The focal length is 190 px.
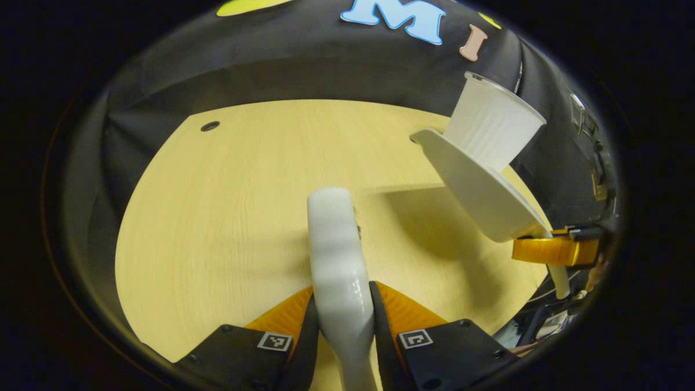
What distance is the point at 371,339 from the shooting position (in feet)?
0.279

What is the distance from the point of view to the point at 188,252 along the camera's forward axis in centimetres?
17.8

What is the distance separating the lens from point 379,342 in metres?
0.063

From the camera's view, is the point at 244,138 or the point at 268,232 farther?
the point at 244,138

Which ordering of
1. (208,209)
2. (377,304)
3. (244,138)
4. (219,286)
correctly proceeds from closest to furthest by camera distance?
(377,304) → (219,286) → (208,209) → (244,138)

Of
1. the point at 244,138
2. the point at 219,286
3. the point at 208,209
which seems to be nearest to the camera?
the point at 219,286

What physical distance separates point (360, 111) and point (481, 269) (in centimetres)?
54.7

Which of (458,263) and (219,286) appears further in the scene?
(458,263)

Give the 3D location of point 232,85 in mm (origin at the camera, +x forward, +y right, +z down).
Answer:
(373, -333, -373)

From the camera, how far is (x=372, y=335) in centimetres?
8.7

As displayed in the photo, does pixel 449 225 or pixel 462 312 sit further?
pixel 449 225

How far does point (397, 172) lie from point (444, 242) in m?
0.171

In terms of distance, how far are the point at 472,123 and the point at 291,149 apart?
15.84 inches

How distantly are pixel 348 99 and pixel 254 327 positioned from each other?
0.655 metres

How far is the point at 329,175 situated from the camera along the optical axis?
1.025 ft

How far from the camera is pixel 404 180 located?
0.337 metres

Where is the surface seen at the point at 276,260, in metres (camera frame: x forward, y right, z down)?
(0.206, -0.089, 0.092)

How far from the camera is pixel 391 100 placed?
57.0 cm

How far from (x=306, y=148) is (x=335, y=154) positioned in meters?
0.059

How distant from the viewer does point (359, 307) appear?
0.311 ft

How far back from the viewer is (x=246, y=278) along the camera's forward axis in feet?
0.598

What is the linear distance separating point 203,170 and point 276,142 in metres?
0.163

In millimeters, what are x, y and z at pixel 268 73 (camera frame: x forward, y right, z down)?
(386, -222, -400)
